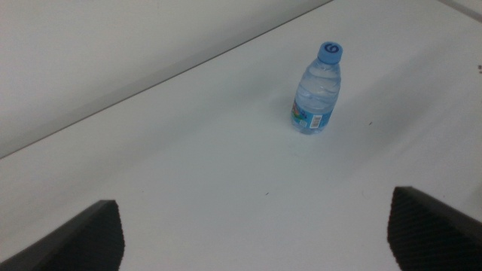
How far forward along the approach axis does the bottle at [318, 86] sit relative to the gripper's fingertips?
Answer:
approx. 15.2 inches
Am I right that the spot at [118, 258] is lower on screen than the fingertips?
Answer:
yes
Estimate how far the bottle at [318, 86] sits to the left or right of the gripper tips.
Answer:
4.3 inches right
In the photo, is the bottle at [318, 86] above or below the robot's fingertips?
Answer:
above
